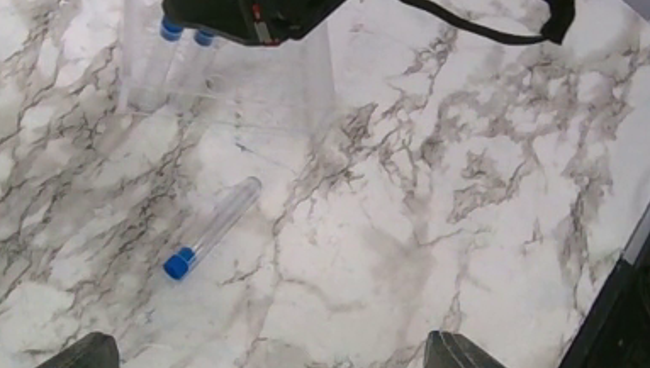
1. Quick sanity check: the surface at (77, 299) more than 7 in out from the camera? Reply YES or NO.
YES.
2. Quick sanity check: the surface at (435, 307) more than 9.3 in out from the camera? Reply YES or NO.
YES.
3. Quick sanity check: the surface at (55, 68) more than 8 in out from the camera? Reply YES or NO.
YES.
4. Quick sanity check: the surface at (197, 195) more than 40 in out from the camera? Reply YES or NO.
NO.
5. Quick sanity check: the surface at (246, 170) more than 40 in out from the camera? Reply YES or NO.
NO.
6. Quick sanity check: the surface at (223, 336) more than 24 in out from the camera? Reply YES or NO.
NO.
